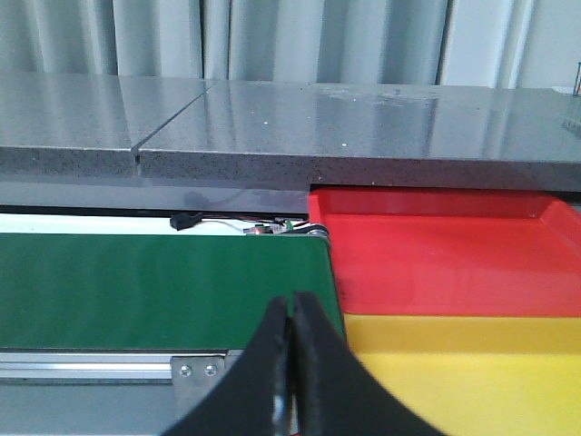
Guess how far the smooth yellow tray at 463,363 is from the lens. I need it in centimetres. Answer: 36.5 centimetres
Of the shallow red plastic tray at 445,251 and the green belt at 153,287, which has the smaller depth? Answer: the green belt
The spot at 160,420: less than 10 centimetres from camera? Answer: no
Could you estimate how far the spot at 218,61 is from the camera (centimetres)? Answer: 112.4 centimetres
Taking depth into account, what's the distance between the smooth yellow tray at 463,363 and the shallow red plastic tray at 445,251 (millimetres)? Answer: 182 millimetres
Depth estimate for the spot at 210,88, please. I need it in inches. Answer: 38.5 inches
